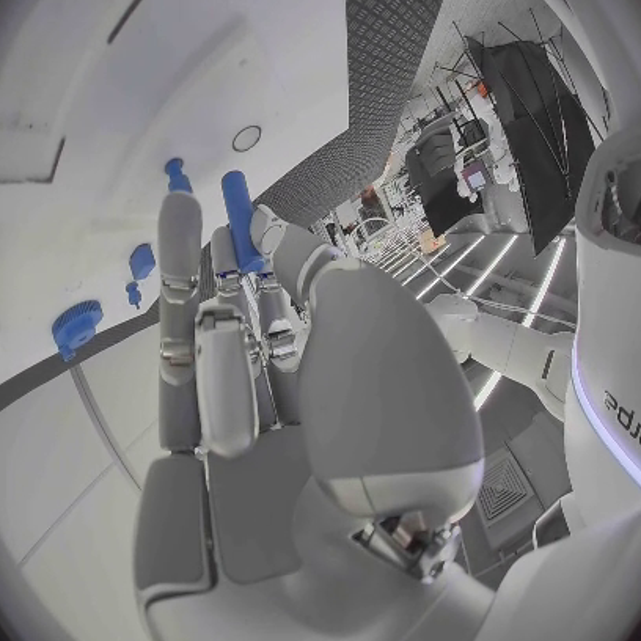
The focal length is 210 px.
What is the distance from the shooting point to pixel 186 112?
0.227ft

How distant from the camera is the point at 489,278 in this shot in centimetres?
272.3

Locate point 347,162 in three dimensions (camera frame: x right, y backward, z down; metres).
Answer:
(0.043, -0.288, -0.193)

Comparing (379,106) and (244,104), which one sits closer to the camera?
(244,104)

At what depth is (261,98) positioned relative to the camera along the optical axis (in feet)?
0.30

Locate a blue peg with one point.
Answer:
[239,211]

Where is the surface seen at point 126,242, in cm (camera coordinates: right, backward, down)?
(-14.8, -11.7, -4.4)

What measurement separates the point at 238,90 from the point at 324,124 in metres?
0.10

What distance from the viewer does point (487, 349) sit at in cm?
34.8

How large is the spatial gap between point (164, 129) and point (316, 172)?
0.22m

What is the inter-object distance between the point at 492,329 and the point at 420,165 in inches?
67.43

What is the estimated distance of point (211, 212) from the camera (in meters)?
0.17

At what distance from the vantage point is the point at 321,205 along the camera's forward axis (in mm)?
419

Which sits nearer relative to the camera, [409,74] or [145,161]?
[145,161]

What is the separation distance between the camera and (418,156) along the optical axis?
1506 mm

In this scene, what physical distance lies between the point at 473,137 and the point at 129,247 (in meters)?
2.33

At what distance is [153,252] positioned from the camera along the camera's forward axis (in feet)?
0.51

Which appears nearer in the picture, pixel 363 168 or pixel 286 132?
pixel 286 132
